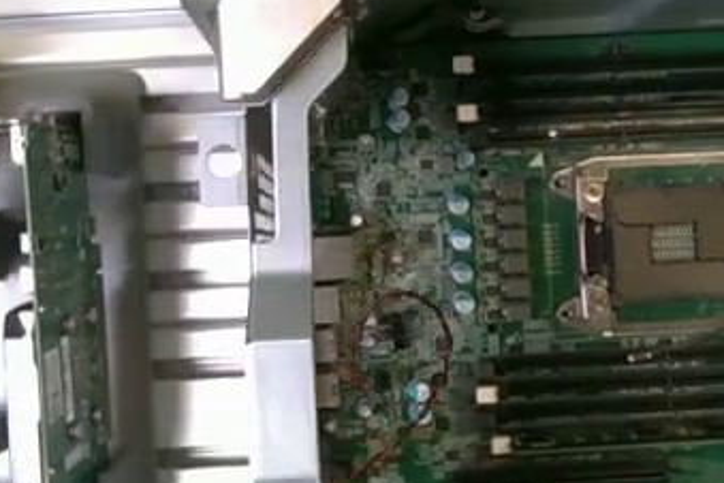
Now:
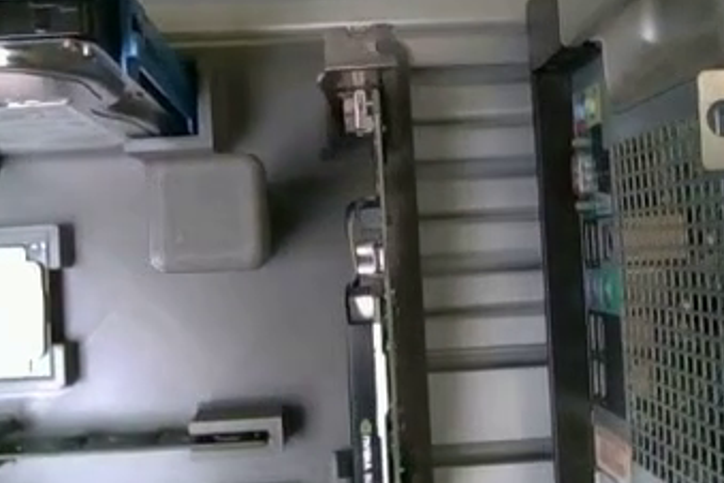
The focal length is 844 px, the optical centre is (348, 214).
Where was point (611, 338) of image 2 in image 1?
hidden
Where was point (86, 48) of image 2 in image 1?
out of view
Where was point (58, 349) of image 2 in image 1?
out of view
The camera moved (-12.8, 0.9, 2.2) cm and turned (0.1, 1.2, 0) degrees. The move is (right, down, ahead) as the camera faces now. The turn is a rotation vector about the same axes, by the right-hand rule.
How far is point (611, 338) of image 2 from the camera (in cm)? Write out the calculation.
In image 1: hidden, so can't triangulate
Depth by eye ≈ 31.1 cm
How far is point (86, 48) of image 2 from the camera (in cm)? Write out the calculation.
In image 1: out of view, so can't triangulate
Depth by eye ≈ 20.7 cm
